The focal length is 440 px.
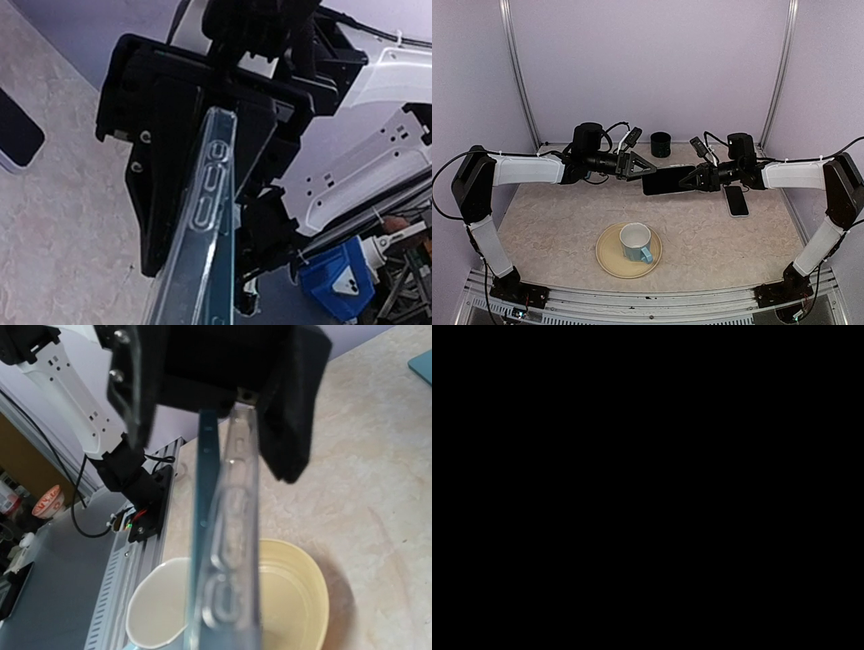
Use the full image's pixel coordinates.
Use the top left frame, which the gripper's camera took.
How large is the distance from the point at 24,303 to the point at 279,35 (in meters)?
0.29

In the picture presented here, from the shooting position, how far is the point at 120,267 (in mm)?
453

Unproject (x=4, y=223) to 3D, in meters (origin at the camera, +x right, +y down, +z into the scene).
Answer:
(-0.184, 0.053, 0.352)

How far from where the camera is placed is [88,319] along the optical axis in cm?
37.5

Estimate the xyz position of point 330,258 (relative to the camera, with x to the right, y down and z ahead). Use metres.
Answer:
(0.236, 0.194, 0.867)

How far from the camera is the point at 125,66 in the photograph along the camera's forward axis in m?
0.20

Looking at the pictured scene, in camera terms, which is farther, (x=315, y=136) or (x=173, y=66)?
(x=315, y=136)

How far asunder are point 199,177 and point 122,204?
1.307 feet

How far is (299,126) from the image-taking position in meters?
0.22

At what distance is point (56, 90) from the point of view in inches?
20.88

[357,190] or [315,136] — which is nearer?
[357,190]

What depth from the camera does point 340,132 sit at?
0.76 meters

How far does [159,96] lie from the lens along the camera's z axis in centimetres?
19.2

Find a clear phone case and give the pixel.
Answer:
(205, 184)

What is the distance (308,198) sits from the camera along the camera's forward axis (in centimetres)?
56.0

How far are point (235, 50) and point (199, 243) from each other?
0.285ft

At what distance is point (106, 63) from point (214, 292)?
62.4cm

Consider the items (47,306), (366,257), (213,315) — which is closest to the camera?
(213,315)
